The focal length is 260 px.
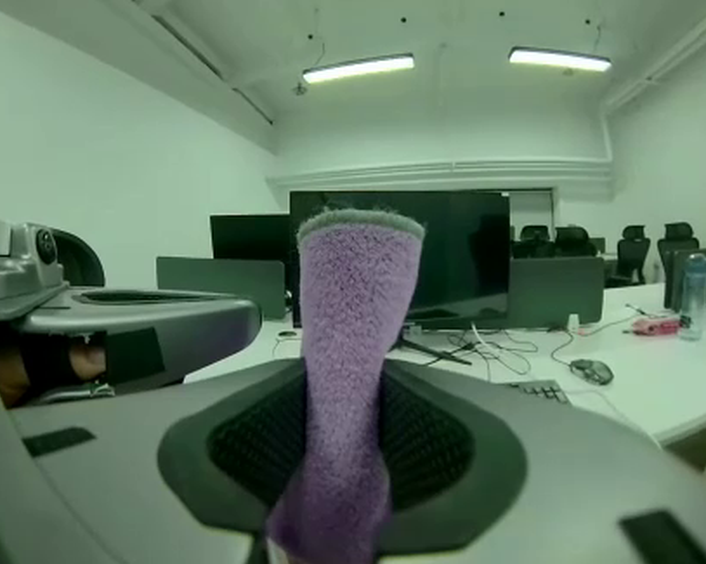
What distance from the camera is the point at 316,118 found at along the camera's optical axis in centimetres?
368.0

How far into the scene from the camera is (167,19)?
1.521 metres

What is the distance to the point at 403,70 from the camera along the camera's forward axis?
2.713 m

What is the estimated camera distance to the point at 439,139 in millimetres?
3268

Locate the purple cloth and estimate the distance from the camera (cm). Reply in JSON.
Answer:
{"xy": [342, 377], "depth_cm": 10.2}

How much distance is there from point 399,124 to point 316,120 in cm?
137.6

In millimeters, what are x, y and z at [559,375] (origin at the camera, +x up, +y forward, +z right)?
(-247, 548, 497)

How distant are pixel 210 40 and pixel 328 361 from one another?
3899 millimetres

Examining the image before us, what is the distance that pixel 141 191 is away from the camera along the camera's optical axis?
190.9cm

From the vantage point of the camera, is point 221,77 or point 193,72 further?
point 221,77

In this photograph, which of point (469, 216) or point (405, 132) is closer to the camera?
point (469, 216)

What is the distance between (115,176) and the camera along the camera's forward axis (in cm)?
163.5

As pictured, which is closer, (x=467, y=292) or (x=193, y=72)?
(x=467, y=292)

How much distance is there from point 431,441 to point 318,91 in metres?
4.287

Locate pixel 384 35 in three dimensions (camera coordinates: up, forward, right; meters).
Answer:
(2.785, 2.178, 0.393)

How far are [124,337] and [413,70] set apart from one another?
391.6 centimetres

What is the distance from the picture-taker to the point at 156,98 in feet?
6.018

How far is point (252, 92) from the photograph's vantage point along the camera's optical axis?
3144 millimetres
